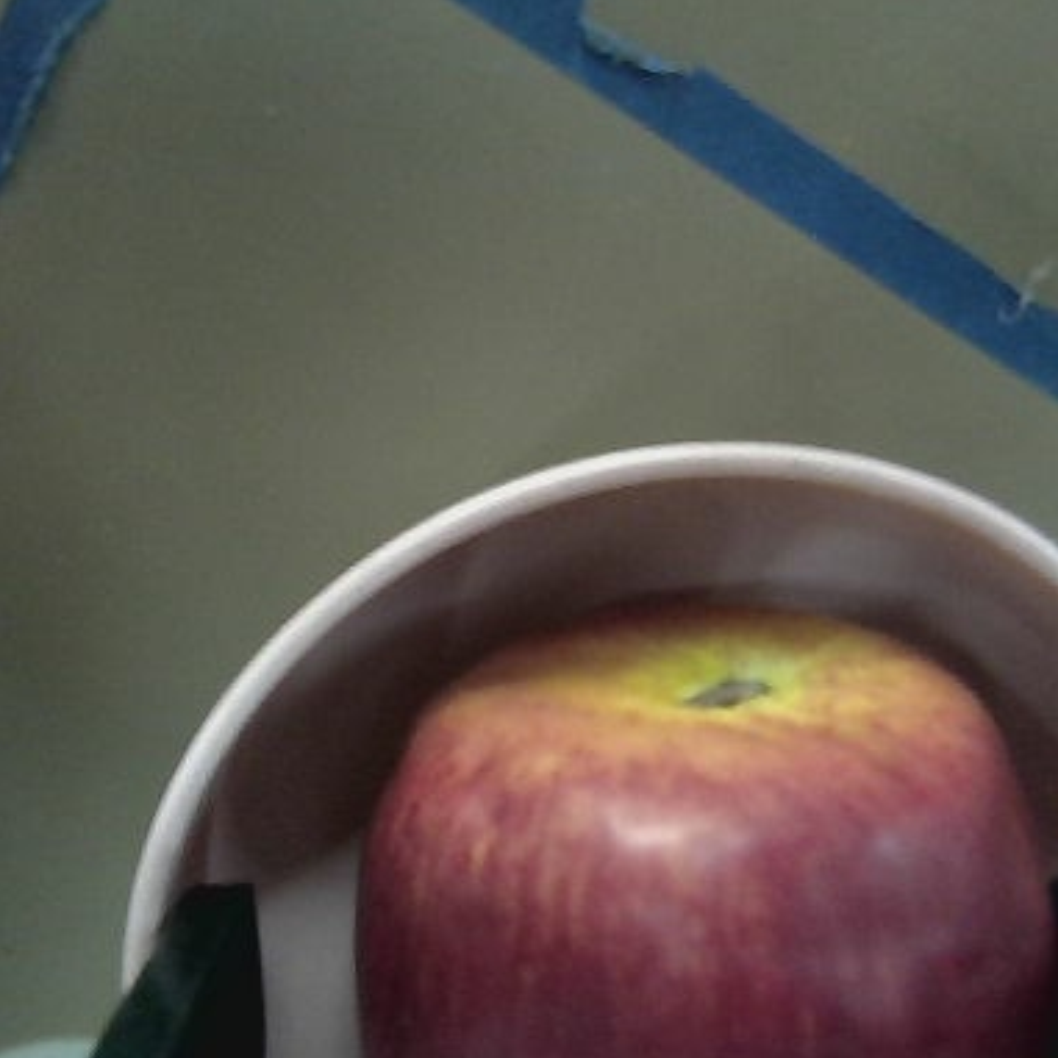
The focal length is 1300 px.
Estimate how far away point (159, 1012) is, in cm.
11.7
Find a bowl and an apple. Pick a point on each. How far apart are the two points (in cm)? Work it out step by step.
Bowl: at (801, 526), depth ≈ 16.8 cm
Apple: at (703, 914), depth ≈ 12.1 cm
Gap across the image ≈ 4.3 cm
Depth gap = 16.8 − 12.1 = 4.7 cm
Distance = √(gap across the image² + depth gap²) = √(4.3² + 4.7²) = 6.4 cm
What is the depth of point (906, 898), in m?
0.12
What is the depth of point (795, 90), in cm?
16.5
